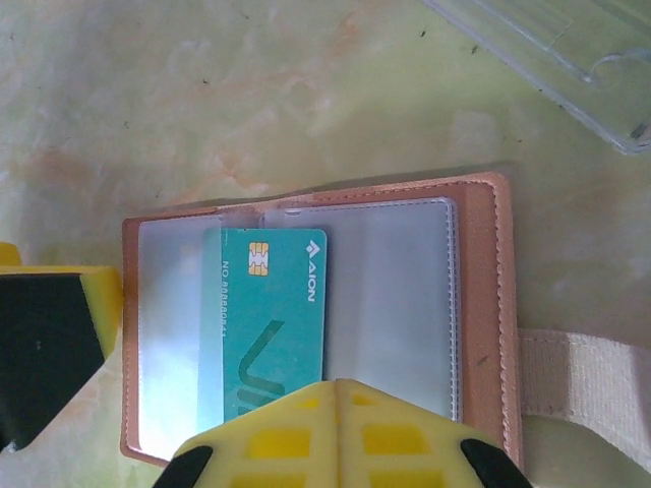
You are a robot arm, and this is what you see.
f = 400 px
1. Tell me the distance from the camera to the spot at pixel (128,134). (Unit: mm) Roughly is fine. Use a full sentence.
Along the camera's viewing axis, the spot at pixel (128,134) is 188 mm out.
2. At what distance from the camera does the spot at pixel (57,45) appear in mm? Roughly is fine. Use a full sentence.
The spot at pixel (57,45) has a depth from the camera of 222 mm.
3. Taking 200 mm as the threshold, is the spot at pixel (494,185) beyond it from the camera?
No.
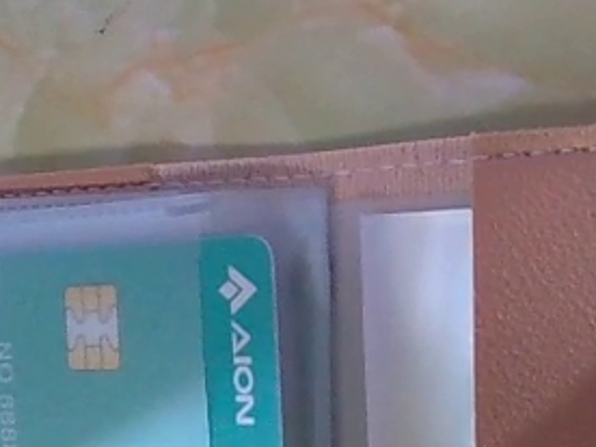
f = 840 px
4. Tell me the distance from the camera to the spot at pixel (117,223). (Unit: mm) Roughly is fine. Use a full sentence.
Along the camera's viewing axis, the spot at pixel (117,223) is 112 mm out.
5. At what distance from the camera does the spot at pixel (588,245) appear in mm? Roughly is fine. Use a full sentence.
The spot at pixel (588,245) has a depth from the camera of 94 mm.
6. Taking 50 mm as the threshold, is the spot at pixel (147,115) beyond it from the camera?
Yes.
